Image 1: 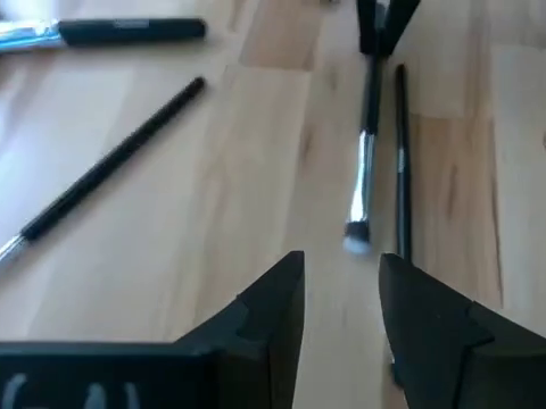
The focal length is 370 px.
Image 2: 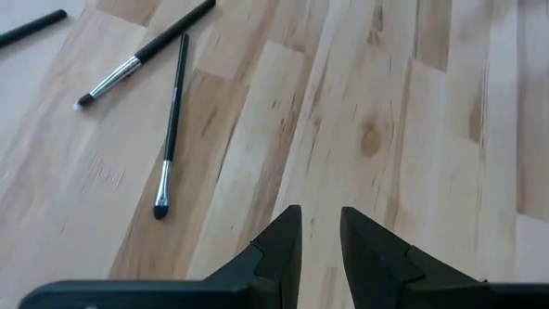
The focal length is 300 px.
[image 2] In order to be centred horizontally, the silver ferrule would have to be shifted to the right.
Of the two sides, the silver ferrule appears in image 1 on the right.
